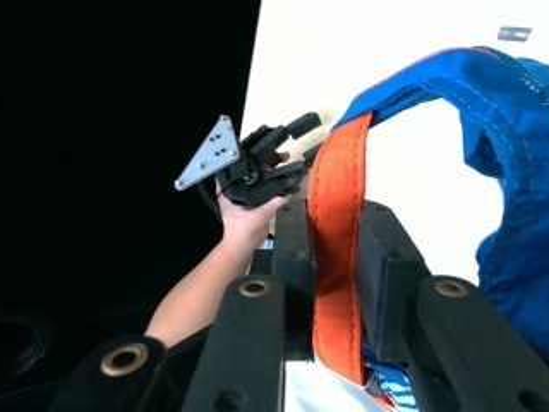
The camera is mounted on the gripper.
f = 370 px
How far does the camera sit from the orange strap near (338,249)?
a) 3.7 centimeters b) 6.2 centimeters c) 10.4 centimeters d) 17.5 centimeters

c

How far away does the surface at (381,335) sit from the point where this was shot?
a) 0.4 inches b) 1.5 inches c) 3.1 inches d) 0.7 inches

c

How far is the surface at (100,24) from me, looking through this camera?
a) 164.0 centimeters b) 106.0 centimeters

b

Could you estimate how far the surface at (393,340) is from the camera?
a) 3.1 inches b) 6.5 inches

a

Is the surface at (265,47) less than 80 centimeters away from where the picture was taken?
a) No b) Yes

b

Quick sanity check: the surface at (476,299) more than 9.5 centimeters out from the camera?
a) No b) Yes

a

